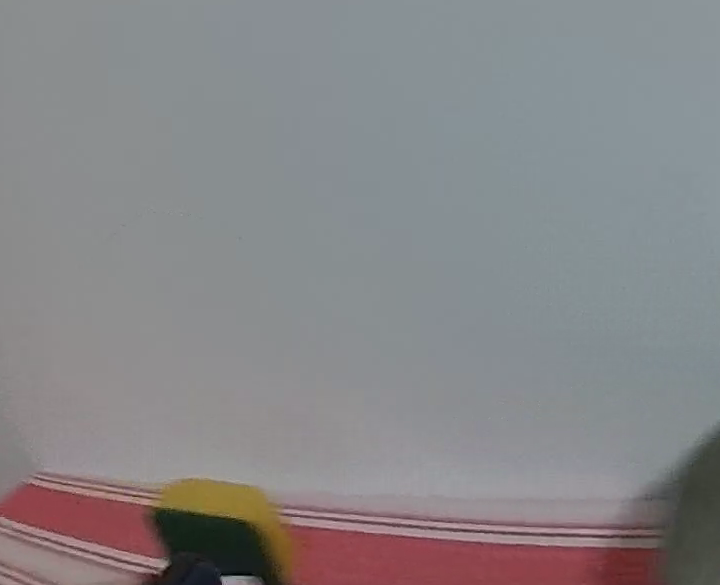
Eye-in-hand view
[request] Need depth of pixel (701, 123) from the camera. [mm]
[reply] Approx. 239 millimeters
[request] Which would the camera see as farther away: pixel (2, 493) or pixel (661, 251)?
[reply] Pixel (2, 493)
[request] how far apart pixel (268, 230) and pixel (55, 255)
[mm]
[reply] Approx. 195 millimeters
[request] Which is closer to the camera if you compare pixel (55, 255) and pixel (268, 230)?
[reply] Pixel (268, 230)
